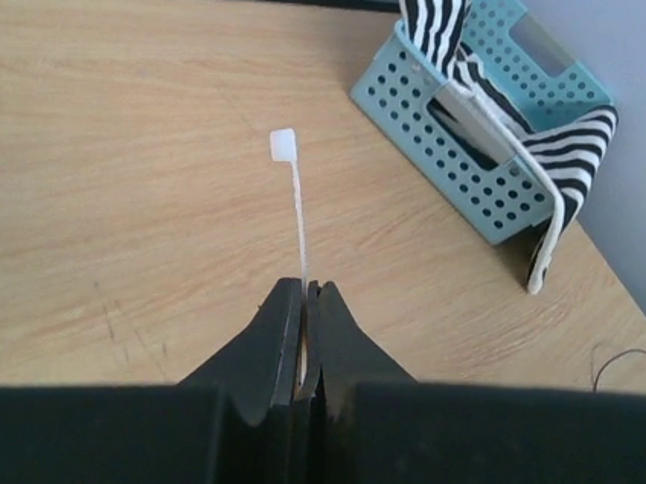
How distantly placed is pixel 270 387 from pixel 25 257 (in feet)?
0.853

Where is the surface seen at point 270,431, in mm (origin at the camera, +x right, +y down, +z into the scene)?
(-4, 14, 45)

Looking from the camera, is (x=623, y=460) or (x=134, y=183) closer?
(x=623, y=460)

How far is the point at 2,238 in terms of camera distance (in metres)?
0.295

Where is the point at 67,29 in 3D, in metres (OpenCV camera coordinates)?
(-0.172, -0.143, 0.391)

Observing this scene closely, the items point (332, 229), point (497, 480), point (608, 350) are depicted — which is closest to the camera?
point (497, 480)

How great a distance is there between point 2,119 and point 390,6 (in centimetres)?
51.6

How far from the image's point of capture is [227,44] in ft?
1.574

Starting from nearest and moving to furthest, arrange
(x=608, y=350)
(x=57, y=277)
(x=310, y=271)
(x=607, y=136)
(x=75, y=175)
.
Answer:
(x=57, y=277) < (x=75, y=175) < (x=310, y=271) < (x=608, y=350) < (x=607, y=136)

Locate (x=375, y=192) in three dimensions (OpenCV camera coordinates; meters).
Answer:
(0.042, -0.041, 0.488)

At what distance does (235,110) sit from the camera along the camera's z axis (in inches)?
17.44

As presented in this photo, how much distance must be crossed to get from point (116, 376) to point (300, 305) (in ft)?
0.670

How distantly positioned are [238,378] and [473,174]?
0.455 m

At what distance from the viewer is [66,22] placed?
39.3 cm

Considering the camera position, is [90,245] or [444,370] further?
[444,370]

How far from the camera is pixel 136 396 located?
1.35 inches

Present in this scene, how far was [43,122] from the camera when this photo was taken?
344 mm

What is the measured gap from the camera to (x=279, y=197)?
422 mm

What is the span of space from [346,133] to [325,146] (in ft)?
0.113

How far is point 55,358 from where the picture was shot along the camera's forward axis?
28.1 cm

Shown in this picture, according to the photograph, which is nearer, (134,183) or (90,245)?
(90,245)

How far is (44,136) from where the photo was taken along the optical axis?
339 mm

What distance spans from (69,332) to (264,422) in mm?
277
